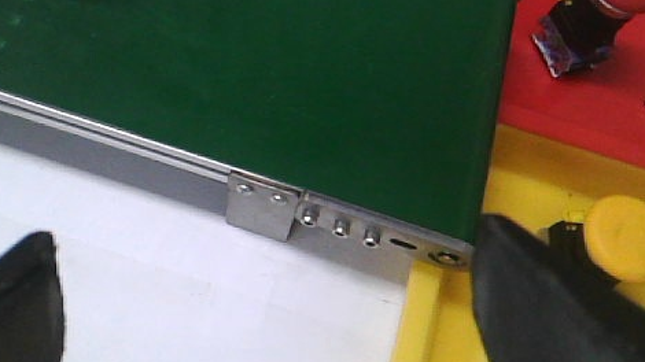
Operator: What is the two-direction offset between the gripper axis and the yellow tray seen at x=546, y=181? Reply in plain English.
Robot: It's 15.3 cm to the right and 10.7 cm down in the gripper's frame.
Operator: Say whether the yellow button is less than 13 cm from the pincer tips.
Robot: Nope.
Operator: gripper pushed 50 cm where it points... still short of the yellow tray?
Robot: Nope.
